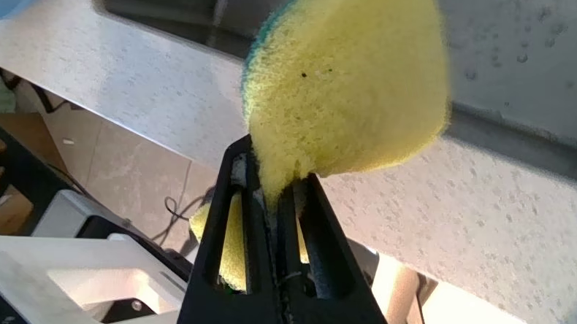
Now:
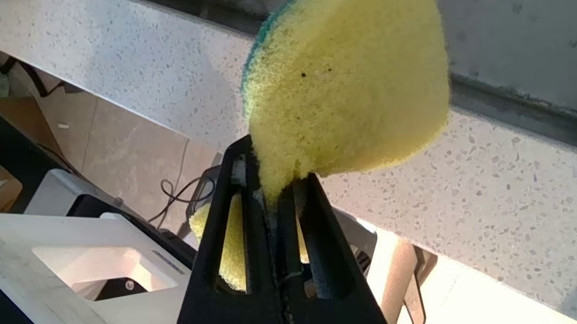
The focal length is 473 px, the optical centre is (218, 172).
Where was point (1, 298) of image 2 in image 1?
[19, 322]
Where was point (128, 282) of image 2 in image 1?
[135, 302]
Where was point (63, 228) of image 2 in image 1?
[75, 250]
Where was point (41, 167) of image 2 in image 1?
[51, 187]
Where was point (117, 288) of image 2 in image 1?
[125, 309]
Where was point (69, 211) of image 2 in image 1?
[78, 232]
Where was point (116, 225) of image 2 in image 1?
[124, 246]
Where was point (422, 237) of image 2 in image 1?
[424, 264]
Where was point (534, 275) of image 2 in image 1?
[534, 304]
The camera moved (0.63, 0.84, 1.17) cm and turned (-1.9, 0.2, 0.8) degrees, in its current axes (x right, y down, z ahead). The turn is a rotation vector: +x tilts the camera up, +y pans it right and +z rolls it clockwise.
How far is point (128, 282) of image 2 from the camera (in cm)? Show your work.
In image 1: (135, 302)
Lens distortion: small
With the camera's turn undone = (135, 302) rotated by (1.9, -0.2, -0.8) degrees = (136, 286)
Disparity in x = 136 − 128 = 8 px, too small to triangulate
Depth ≈ 49.5 cm
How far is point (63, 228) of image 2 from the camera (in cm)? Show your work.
In image 1: (75, 250)
Lens distortion: small
With the camera's turn undone = (75, 250) rotated by (1.9, -0.2, -0.8) degrees = (75, 236)
Disparity in x = 75 − 63 = 12 px
Pixels from centre = 75 − 218 = -143 px
Depth = (focal length × move right − pixels from centre × move ahead) ÷ disparity = (473 × 0.63 − (-143) × 1.17) ÷ 12 = (297.99 − (-167.31)) ÷ 12 = 465.3 ÷ 12 = 38.8 cm
